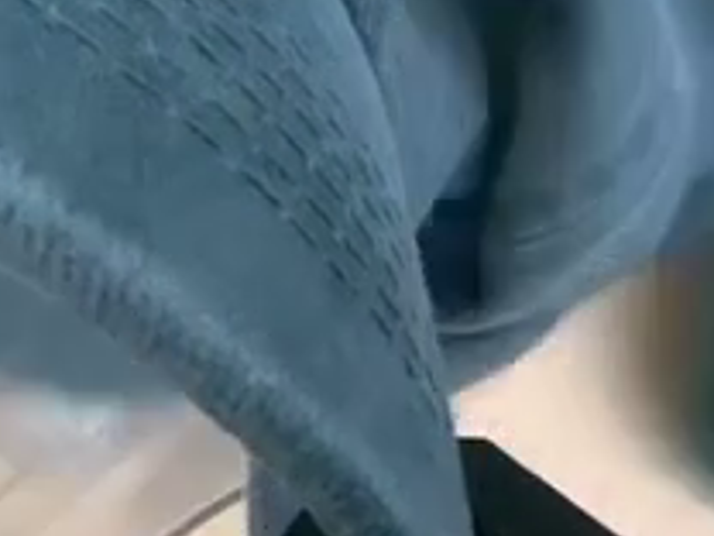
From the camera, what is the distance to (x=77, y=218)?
6.6cm

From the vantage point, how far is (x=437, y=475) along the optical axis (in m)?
0.079

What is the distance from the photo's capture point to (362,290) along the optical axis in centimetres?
8.4

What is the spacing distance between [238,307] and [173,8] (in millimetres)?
25

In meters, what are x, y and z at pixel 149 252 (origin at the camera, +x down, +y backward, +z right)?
(-0.001, -0.069, -0.013)

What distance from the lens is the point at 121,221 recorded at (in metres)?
0.069

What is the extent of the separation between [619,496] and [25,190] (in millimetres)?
288

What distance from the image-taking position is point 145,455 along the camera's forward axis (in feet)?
0.986

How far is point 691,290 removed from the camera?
311 mm

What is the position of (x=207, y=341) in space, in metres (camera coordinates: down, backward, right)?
(0.005, -0.069, -0.009)

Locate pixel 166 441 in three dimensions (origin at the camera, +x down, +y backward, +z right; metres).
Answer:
(0.047, -0.302, -0.052)

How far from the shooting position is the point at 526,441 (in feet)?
1.054

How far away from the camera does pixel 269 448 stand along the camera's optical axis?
0.233 ft

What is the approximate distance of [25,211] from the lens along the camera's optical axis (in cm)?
6.5
